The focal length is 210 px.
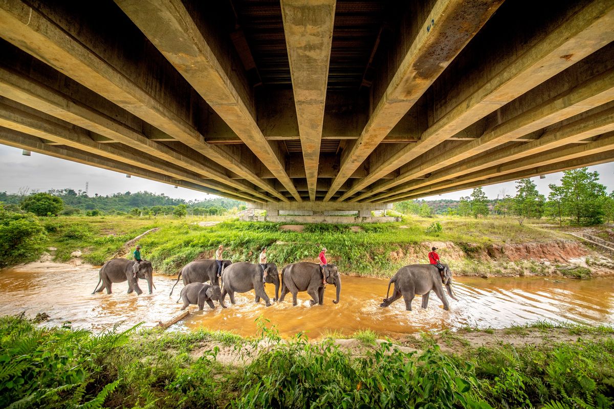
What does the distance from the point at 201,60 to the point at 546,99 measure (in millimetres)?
5399

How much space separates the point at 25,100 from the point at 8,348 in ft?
11.3

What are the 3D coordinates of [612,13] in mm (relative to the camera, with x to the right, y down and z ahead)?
(2691, -1685, 1811)

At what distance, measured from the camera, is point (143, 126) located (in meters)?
4.91

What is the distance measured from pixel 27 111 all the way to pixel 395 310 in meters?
10.9

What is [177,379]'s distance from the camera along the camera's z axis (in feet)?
8.80

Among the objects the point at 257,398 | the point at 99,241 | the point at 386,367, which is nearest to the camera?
the point at 257,398

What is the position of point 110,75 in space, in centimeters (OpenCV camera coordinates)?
(-253, -166, 264)

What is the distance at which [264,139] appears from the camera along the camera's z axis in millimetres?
4746

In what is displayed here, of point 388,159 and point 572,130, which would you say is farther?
point 388,159

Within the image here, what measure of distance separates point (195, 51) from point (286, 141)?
16.1ft

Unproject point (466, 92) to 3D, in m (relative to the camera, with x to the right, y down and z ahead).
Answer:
(2.63, -1.84, 3.37)

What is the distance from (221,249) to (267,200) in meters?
11.6

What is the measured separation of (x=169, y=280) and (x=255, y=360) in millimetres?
9777

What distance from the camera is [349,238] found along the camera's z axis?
14.3 meters

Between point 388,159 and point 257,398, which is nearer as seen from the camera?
point 257,398

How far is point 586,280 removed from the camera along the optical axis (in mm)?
11625

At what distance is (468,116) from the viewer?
11.7 feet

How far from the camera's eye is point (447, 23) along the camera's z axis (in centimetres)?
196

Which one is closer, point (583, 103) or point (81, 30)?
point (81, 30)

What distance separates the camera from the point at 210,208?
57844 millimetres

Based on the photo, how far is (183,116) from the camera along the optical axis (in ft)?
13.9

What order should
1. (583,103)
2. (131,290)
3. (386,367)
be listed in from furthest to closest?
(131,290), (583,103), (386,367)
